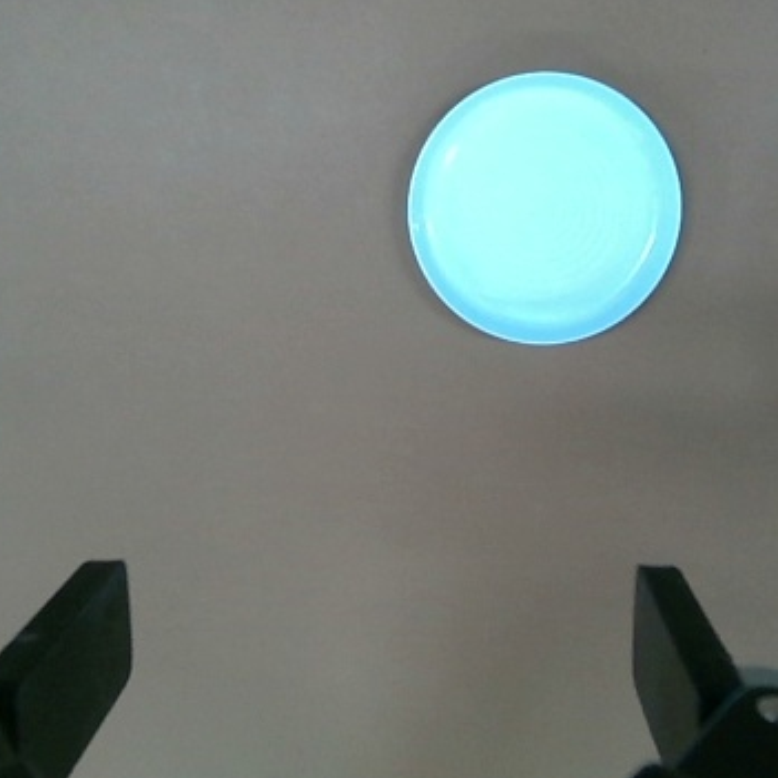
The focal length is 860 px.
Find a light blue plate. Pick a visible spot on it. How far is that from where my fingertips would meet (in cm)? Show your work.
Where the fingertips would meet: at (380, 613), depth ≈ 16.4 cm
Light blue plate: at (544, 191), depth ≈ 59.9 cm
Forward = object depth - fingertip depth = 59.9 - 16.4 = 43.5 cm
Right of the fingertips ≈ 8.6 cm
Down from the fingertips ≈ -13.0 cm
Distance = √(forward² + right² + down²) = √(43.5² + 8.6² + (-13.0)²) = 46.2 cm
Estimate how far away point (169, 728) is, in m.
0.67
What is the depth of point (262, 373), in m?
0.63
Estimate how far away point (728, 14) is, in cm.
58.5
